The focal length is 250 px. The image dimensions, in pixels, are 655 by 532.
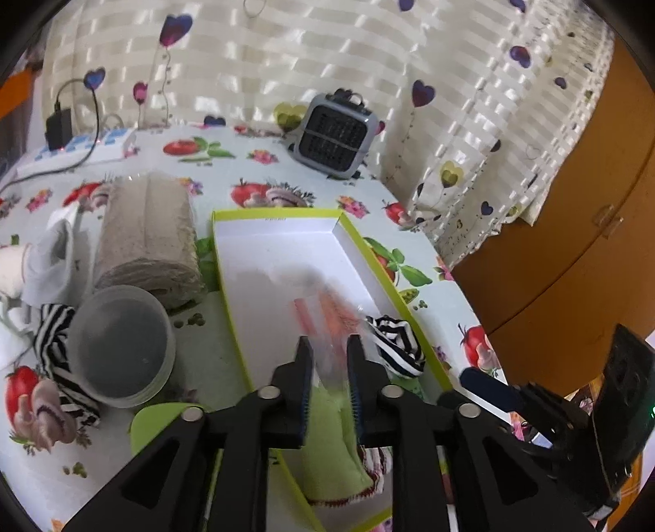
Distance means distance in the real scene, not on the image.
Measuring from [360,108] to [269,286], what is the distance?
0.32 metres

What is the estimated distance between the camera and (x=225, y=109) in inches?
14.94

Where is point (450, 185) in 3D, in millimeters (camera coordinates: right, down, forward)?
(341, -254, 603)

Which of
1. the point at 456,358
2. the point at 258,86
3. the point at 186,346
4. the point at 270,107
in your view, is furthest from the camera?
the point at 270,107

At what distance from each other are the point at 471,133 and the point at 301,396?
0.66 m

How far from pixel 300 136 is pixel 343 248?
0.23 m

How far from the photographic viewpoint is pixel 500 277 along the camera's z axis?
80.6 centimetres

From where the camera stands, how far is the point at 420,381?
0.21 meters

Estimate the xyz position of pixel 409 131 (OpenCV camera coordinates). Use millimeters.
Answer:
(187, -331, 479)

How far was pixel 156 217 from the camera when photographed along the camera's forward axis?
14.8cm

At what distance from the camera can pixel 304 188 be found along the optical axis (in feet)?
1.19

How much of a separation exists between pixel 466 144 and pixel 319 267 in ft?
1.75

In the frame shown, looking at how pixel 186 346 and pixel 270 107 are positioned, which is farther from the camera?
pixel 270 107

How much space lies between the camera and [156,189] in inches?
6.42

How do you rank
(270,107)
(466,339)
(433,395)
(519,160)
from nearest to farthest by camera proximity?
(433,395) < (466,339) < (270,107) < (519,160)

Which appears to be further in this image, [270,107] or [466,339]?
[270,107]

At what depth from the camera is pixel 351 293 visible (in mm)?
258

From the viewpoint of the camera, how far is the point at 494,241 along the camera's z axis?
0.81m

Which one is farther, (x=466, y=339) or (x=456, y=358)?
(x=466, y=339)

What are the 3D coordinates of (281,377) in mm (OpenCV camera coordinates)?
(-17, 37, 88)

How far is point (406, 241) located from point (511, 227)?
697 millimetres

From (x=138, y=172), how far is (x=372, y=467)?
0.42 meters

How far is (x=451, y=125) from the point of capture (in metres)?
0.41
